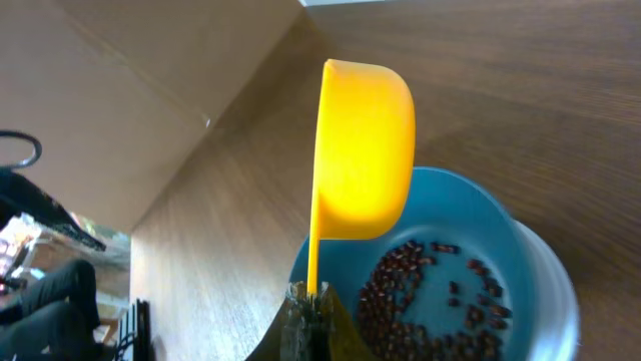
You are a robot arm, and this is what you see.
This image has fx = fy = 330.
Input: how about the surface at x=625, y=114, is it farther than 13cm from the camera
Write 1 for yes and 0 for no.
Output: 1
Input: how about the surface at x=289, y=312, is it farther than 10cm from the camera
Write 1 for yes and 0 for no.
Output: 0
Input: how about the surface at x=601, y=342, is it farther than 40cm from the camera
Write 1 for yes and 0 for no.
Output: 0
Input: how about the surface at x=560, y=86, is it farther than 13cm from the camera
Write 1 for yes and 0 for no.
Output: 1
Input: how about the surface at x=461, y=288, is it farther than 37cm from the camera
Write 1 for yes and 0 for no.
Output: 0
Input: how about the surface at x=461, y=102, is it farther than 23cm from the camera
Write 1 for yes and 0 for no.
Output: 1
